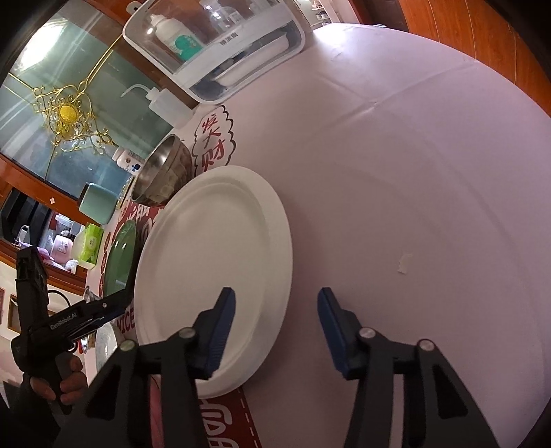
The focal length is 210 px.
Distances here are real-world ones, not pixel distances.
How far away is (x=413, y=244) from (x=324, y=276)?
61 mm

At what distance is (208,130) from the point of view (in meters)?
0.32

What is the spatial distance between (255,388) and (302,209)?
0.461 feet

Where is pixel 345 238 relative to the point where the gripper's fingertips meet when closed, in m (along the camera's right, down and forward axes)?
(0.044, -0.036, 0.004)

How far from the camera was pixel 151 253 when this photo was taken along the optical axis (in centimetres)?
24.1

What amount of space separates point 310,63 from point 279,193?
25.7cm

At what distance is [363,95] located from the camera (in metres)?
0.17

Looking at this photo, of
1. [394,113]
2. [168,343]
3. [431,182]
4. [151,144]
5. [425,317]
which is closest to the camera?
[168,343]

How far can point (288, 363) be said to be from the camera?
121 mm

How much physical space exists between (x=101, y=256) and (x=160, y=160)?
16.70 inches

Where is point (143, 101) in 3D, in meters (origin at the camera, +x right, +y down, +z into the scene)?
(-0.372, -0.381, 0.408)

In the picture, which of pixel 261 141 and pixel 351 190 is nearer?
pixel 351 190

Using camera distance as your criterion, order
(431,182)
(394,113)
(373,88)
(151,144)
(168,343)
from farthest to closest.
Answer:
(151,144)
(373,88)
(394,113)
(431,182)
(168,343)

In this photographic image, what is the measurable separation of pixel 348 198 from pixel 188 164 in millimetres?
212

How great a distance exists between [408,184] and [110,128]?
0.71m

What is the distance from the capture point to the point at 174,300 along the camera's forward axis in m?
0.20

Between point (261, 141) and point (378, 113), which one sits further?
point (261, 141)

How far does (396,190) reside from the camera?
12.5 centimetres

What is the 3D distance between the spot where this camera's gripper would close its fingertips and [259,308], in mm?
28

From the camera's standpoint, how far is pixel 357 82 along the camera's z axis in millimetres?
182

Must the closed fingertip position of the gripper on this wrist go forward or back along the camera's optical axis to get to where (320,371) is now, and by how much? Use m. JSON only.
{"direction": "back", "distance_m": 0.020}

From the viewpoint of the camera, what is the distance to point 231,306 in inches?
4.30

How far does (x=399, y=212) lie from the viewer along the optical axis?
120mm

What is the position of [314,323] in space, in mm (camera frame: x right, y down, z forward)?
(24, 54, 124)

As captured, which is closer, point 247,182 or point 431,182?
point 431,182

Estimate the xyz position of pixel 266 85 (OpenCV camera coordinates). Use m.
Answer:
(-0.017, -0.251, 0.284)

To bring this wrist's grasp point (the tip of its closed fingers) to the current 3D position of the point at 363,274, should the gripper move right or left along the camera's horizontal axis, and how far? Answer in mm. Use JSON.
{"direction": "right", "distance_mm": 52}
